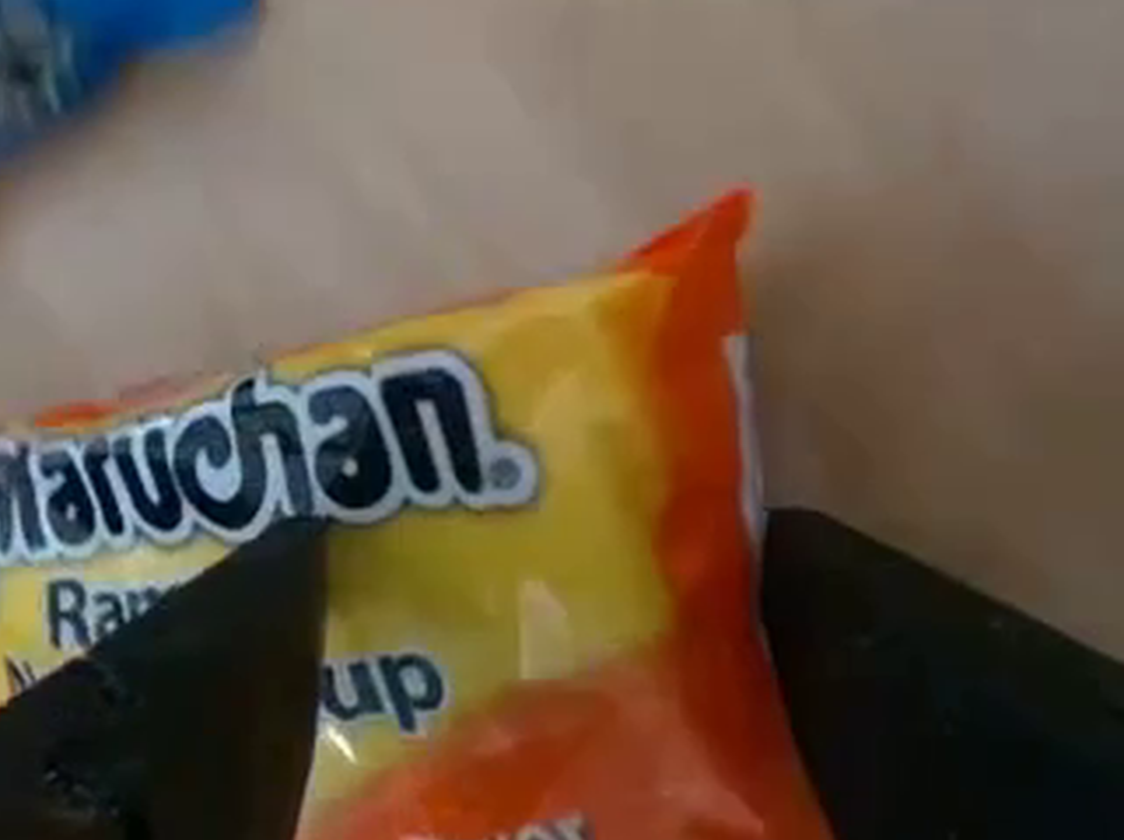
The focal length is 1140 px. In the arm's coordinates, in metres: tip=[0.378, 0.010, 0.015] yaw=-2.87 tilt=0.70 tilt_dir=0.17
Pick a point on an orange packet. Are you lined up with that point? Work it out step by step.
Orange packet: at (428, 656)
Where the gripper would land if it went straight down: (540, 555)
Offset right in the image ≈ -0.007 m
Offset up in the image ≈ -0.010 m
Image right, in the arm's axes = (cos(yaw), sin(yaw)) = (cos(-2.87), sin(-2.87)) = (-0.963, -0.268)
Image up, in the arm's axes = (-sin(yaw), cos(yaw)) = (0.268, -0.963)
Move = offset right · image right + offset up · image up = -0.007 · (-0.963, -0.268) + (-0.010) · (0.268, -0.963) = (0.004, 0.012) m
Goal = tip + move = (0.378, 0.010) + (0.004, 0.012) = (0.382, 0.022) m
Length of the move = √(0.004² + 0.012²) = 0.013 m
Lined up (within 0.02 m)? 0.013 < 0.02, so yes
